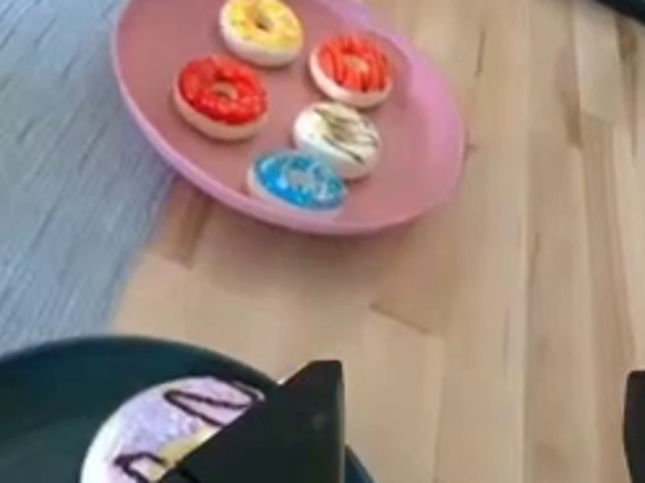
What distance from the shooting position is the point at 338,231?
0.415 m

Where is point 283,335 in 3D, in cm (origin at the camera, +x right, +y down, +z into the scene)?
(-1.7, 4.3, 39.5)

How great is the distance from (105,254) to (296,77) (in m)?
0.175

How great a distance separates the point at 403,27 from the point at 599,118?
0.526ft

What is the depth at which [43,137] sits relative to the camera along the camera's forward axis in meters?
0.417

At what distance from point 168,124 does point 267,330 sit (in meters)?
0.122

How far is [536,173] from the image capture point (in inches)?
21.25

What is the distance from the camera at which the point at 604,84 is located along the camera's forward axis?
64.2 cm

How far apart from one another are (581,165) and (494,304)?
0.163m

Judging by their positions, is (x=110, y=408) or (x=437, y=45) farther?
(x=437, y=45)

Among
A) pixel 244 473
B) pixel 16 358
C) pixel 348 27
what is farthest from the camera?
pixel 348 27

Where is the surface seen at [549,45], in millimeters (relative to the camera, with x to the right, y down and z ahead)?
(178, -152, 645)

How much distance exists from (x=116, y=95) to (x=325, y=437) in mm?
391

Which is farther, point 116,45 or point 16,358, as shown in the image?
point 116,45

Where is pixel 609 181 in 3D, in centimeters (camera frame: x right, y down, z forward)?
(19.9, -4.2, 56.6)

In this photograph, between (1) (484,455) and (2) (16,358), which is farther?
(1) (484,455)

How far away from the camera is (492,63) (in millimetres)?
599

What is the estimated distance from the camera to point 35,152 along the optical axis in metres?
0.409

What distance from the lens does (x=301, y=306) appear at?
1.339ft

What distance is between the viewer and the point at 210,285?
397mm

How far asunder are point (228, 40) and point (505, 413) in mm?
257

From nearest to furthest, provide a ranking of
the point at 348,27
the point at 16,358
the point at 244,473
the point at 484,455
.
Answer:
the point at 244,473
the point at 16,358
the point at 484,455
the point at 348,27

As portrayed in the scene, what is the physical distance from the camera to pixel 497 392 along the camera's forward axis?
0.417 metres
